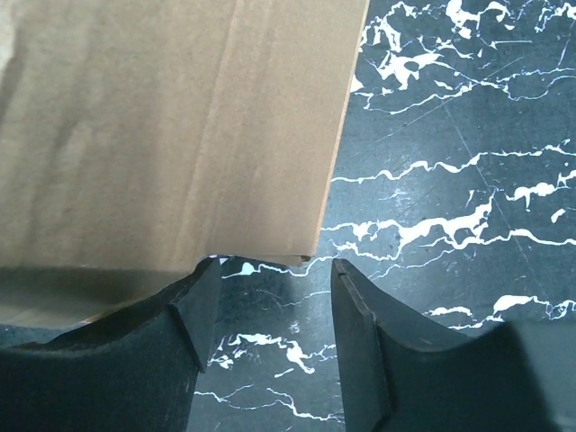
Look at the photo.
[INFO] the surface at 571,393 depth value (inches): 1.2
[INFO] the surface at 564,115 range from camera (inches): 9.7
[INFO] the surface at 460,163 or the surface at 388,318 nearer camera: surface at 388,318
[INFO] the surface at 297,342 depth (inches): 8.8
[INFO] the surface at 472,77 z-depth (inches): 9.4
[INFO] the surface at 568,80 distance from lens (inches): 9.7
